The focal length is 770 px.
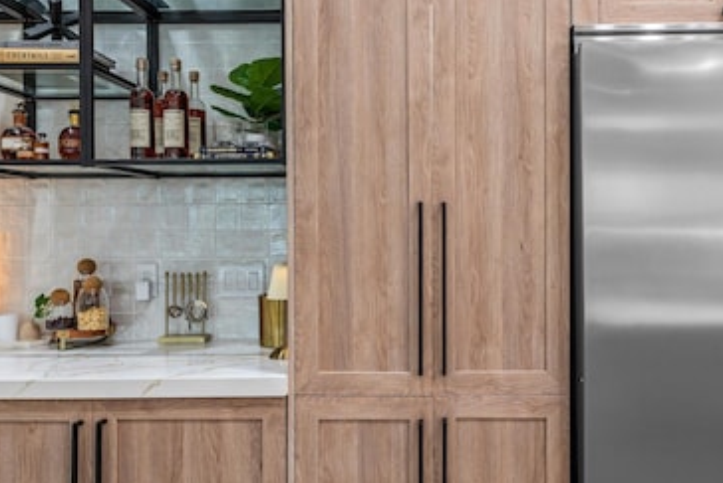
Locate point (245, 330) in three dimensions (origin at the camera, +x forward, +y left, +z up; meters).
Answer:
(2.60, 0.38, -0.30)

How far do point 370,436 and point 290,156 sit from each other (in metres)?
0.73

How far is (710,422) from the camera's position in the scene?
67.0 inches

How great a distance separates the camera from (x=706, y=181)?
170 cm

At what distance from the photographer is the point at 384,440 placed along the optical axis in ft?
6.27

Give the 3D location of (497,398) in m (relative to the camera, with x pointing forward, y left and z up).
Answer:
(1.87, -0.34, -0.39)

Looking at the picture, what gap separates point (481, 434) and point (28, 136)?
1.60 m

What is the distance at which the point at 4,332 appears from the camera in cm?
257

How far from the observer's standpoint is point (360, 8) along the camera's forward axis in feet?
6.33

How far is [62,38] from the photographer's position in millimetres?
2390

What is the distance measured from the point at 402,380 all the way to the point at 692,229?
0.78 metres

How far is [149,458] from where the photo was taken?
196 cm

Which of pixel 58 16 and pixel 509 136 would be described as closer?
pixel 509 136

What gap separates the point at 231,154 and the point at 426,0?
0.71 metres

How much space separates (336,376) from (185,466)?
43cm

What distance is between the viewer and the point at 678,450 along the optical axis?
5.63 ft

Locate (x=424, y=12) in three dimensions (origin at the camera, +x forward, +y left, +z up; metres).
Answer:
(1.90, -0.16, 0.57)

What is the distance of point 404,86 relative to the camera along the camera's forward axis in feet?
6.28

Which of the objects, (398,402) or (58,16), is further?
(58,16)

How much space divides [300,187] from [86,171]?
1.00m

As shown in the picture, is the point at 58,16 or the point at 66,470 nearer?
the point at 66,470
